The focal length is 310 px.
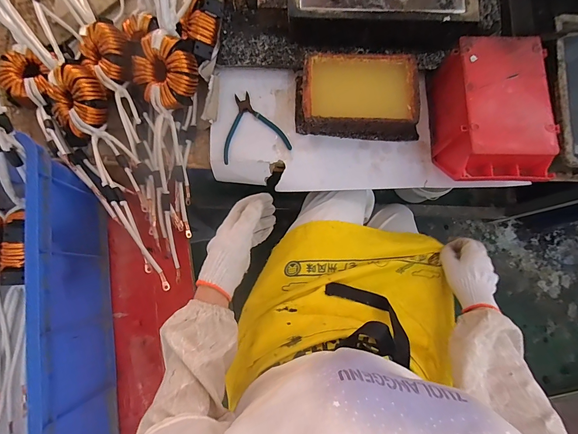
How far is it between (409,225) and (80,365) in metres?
0.665

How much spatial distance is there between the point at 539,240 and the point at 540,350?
453 mm

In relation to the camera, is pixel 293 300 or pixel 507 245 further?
pixel 507 245

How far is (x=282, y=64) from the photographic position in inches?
24.51

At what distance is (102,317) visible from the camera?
0.586 meters

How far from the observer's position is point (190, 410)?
13.51 inches

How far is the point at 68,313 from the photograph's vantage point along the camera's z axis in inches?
19.75

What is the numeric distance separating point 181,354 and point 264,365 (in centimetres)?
12.9

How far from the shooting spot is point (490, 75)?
0.506m

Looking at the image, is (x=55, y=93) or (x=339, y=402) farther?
(x=55, y=93)

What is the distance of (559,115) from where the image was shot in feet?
1.836

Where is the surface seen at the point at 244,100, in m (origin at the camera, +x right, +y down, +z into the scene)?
(-0.087, -0.230, 0.621)

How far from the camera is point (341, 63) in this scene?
1.870 ft

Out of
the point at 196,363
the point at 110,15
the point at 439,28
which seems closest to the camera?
the point at 196,363

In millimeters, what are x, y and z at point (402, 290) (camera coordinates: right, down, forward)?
(197, 128, 547)

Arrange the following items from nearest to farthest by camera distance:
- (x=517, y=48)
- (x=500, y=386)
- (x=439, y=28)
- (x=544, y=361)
(x=500, y=386) < (x=517, y=48) < (x=439, y=28) < (x=544, y=361)

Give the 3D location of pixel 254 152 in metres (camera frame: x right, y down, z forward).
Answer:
(-0.067, -0.124, 0.599)

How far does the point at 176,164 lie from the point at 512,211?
1231 mm

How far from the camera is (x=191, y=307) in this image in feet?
1.278

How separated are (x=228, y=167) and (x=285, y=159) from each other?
0.110 m

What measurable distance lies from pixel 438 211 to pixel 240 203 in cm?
101.4

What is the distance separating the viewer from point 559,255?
1.355 metres

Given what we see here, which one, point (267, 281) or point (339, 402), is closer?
point (339, 402)
